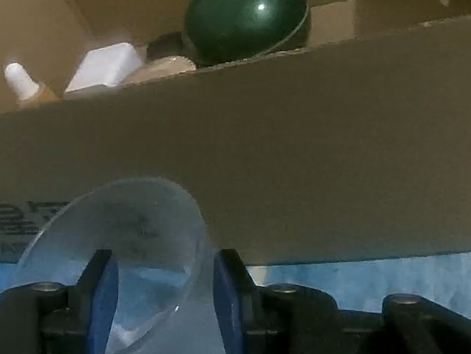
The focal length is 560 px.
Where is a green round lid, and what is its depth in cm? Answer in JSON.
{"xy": [245, 14], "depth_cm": 31.7}
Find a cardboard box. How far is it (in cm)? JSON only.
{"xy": [390, 138], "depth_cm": 16.9}
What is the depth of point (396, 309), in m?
0.08
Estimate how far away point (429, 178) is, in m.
0.18
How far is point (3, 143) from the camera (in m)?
0.23
